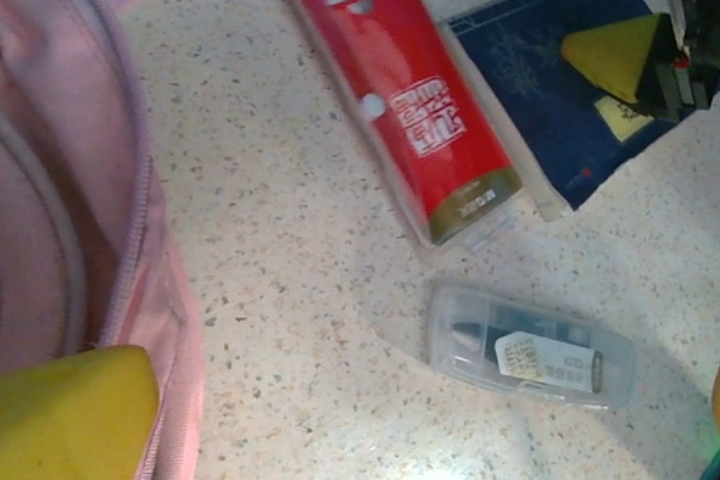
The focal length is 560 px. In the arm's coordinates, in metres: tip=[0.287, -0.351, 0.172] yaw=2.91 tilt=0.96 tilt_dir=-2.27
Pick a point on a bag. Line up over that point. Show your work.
Bag: at (71, 250)
Where the gripper would land: (215, 376)
Offset right in the picture ≈ -0.057 m
Offset up in the picture ≈ 0.033 m
Picture right, in the arm's axes = (cos(yaw), sin(yaw)) = (cos(2.91), sin(2.91)) = (-0.973, 0.230)
Picture up, in the arm's axes = (-sin(yaw), cos(yaw)) = (-0.230, -0.973)
Move = offset right × picture right + offset up × picture up = -0.057 × (-0.973, 0.230) + 0.033 × (-0.230, -0.973) = (0.048, -0.045) m
New position = tip + move = (0.287, -0.351) + (0.048, -0.045) = (0.335, -0.396) m
Length of the move = √(0.048² + (-0.045)²) = 0.066 m
Lined up already (within 0.02 m)? 0.066 ≥ 0.02, so no
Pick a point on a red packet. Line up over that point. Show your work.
Red packet: at (450, 171)
Where the gripper would land: (215, 376)
Offset right in the picture ≈ 0.100 m
Offset up in the picture ≈ 0.101 m
Picture right, in the arm's axes = (cos(yaw), sin(yaw)) = (cos(2.91), sin(2.91)) = (-0.973, 0.230)
Picture up, in the arm's axes = (-sin(yaw), cos(yaw)) = (-0.230, -0.973)
Move = offset right × picture right + offset up × picture up = 0.100 × (-0.973, 0.230) + 0.101 × (-0.230, -0.973) = (-0.121, -0.075) m
New position = tip + move = (0.287, -0.351) + (-0.121, -0.075) = (0.166, -0.426) m
Length of the move = √((-0.121)² + (-0.075)²) = 0.142 m
Lined up already (within 0.02 m)? 0.142 ≥ 0.02, so no
